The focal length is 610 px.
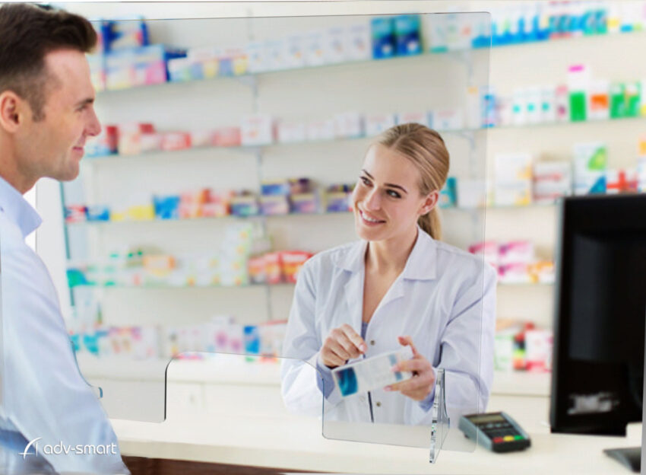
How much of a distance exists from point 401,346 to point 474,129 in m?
0.31

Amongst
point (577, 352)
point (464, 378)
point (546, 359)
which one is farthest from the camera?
point (546, 359)

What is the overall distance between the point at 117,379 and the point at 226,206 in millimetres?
317

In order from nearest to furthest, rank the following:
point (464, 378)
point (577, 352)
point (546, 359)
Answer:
point (464, 378) < point (577, 352) < point (546, 359)

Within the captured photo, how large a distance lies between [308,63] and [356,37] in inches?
3.1

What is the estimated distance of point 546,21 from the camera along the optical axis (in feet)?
9.13

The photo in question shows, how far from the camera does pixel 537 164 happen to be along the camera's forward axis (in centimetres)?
280

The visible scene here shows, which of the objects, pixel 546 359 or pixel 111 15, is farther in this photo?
pixel 546 359

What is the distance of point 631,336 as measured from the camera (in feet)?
3.92

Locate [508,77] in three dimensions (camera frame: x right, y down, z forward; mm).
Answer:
(872, -753, 2896)

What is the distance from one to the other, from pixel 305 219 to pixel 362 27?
0.94 ft

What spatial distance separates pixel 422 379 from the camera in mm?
858

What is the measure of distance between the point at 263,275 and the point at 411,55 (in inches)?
14.7

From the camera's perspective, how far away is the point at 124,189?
0.91 meters

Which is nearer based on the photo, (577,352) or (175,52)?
(175,52)

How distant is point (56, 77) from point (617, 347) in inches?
43.4

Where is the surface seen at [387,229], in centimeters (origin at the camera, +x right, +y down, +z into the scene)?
(9, -1, 87)

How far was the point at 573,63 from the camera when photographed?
2812mm

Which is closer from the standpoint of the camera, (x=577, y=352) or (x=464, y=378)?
(x=464, y=378)

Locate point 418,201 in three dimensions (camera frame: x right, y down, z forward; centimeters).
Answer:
(13, -5, 85)

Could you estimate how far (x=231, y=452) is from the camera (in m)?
0.98

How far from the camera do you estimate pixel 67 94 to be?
0.89 meters

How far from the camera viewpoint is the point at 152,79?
2.98 ft
